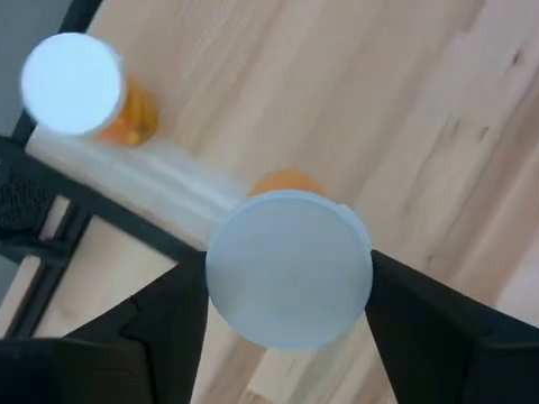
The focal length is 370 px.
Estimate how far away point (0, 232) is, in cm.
36.3
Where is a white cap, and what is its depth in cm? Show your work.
Location: (72, 82)
Edges: (21, 84), (124, 84)
Size in the image = 124 - 21 = 103 px
Real size ≈ 4.6 cm
Depth = focal length · real size / size in the image = 370 · 4.6 / 103 = 16.5 cm
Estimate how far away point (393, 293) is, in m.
0.084
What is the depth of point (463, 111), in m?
0.352
